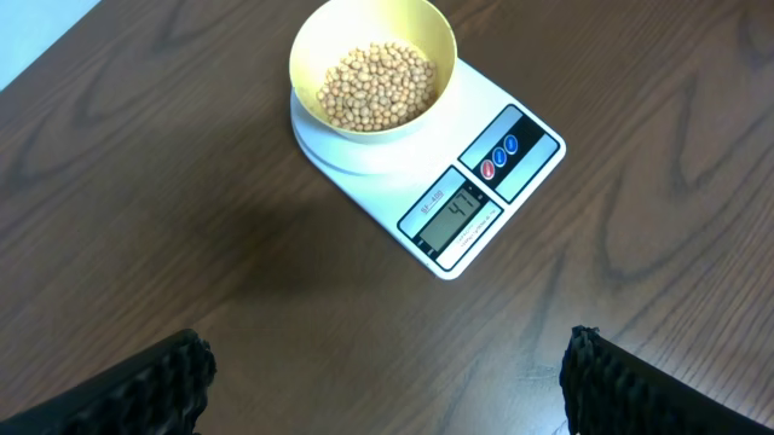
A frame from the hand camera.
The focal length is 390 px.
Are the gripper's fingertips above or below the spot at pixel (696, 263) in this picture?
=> Below.
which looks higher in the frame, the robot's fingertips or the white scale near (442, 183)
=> The white scale near (442, 183).
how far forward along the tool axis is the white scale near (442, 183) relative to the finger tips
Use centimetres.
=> 22.3 cm.
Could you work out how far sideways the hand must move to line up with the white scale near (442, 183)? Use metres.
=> 0.042 m right.
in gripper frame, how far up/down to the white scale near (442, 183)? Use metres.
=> 0.041 m down.
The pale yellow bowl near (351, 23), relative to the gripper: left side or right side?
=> Left.
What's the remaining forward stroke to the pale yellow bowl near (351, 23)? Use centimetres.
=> 27.3 cm.
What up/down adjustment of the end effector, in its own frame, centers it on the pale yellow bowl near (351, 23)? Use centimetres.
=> 7.4 cm up.
